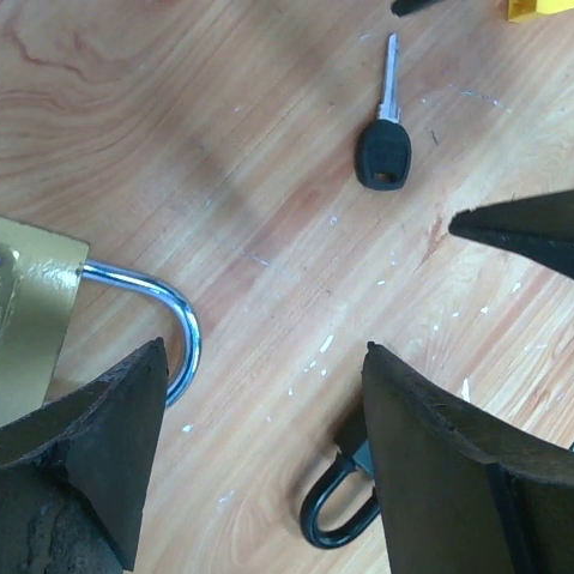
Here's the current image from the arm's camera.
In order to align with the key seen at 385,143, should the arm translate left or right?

right

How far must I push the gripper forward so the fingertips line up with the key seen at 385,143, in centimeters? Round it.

10cm

